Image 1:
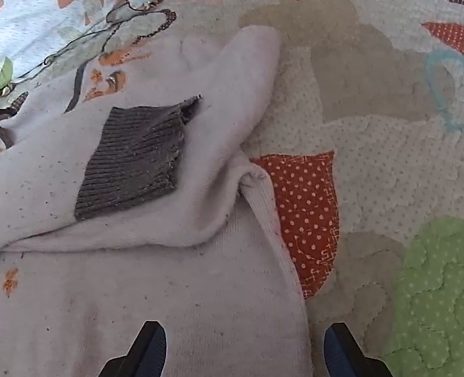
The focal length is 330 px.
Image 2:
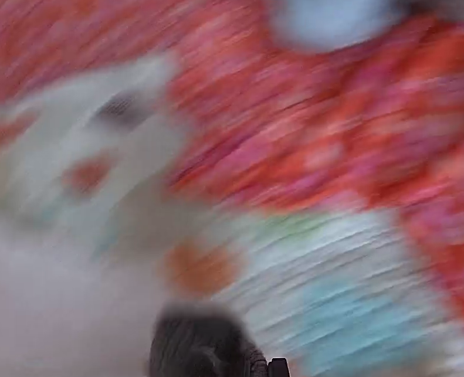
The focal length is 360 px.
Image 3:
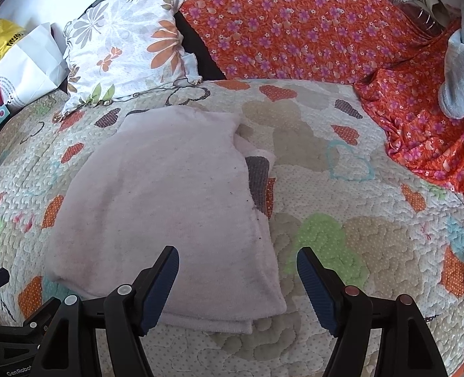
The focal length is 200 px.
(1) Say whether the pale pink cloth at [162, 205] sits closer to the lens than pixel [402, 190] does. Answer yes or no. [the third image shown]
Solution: Yes.
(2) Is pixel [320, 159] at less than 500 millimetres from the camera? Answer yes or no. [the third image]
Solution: Yes.
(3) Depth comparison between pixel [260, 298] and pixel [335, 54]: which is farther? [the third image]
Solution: Pixel [335, 54] lies farther out.
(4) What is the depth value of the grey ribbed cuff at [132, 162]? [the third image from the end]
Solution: I'd estimate 195 millimetres.
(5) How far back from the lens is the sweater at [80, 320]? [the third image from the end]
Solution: Roughly 151 millimetres.
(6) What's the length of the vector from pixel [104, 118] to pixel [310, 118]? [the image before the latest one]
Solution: They're about 243 millimetres apart.
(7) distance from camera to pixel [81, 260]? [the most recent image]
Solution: 135 millimetres or so.
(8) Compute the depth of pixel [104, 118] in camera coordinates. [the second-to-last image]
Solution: Around 414 millimetres.
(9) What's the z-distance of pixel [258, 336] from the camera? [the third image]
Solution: Close to 130 millimetres.
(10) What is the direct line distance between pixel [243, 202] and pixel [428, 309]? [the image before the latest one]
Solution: Looks like 175 millimetres.
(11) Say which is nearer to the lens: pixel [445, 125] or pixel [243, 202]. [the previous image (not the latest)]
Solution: Pixel [445, 125], by the look of it.
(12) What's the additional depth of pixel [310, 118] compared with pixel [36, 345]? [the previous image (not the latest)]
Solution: About 109 millimetres.
